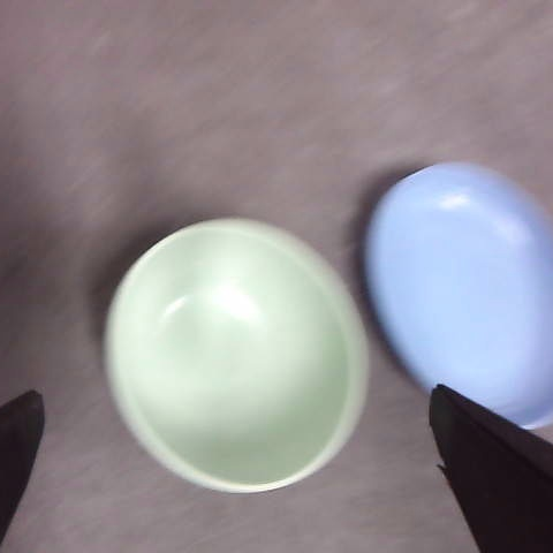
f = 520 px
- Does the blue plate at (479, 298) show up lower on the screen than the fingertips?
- no
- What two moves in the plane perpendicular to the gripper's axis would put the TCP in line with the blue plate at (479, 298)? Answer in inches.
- 7.2 inches right and 3.4 inches down
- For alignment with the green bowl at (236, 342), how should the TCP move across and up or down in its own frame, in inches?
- 0.1 inches left and 3.1 inches down
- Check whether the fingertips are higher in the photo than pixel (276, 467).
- yes
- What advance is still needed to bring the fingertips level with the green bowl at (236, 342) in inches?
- 7.2 inches
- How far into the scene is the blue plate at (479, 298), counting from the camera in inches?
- 15.8 inches
